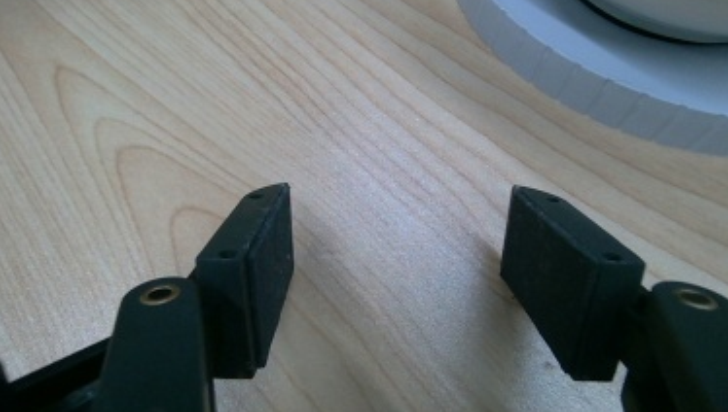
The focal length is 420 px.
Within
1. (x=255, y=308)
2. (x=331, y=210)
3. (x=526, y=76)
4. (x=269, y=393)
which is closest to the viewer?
(x=255, y=308)

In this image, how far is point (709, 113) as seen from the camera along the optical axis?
11.5 cm

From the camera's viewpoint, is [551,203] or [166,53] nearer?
[551,203]

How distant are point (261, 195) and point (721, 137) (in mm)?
128

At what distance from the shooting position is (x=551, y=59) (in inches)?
5.05

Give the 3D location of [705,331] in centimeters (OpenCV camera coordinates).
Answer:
(4.6, 1.7, 5.6)

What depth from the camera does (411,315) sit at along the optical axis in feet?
0.33

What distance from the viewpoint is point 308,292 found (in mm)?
104

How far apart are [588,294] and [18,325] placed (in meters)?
0.12

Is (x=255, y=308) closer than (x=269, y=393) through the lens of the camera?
Yes

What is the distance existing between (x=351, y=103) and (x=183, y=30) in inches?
2.75

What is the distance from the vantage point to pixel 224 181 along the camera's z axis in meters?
0.12

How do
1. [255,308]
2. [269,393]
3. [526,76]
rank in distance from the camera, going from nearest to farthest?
1. [255,308]
2. [269,393]
3. [526,76]

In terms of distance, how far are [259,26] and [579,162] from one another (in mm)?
116

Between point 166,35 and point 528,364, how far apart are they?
154 mm

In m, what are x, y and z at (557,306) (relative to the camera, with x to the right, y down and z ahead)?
(0.034, 0.018, 0.074)

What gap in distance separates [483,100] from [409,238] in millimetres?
55

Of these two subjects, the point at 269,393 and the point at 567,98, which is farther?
the point at 567,98

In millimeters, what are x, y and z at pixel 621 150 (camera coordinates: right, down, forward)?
(77, -17, 125)

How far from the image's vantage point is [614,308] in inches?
2.61

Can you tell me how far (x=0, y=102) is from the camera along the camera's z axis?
5.26 inches

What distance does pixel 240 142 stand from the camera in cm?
12.6

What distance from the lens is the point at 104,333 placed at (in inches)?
3.90
